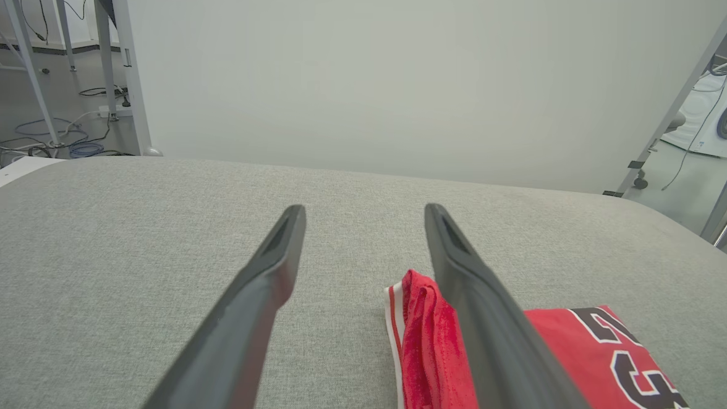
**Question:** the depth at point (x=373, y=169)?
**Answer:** 0.734m

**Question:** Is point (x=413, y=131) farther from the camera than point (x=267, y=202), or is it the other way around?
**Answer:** Point (x=413, y=131)

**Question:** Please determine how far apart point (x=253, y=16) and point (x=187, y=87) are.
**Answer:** 0.206m

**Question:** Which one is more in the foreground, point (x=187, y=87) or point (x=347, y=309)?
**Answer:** Point (x=347, y=309)

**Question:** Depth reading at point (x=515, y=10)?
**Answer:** 0.564m

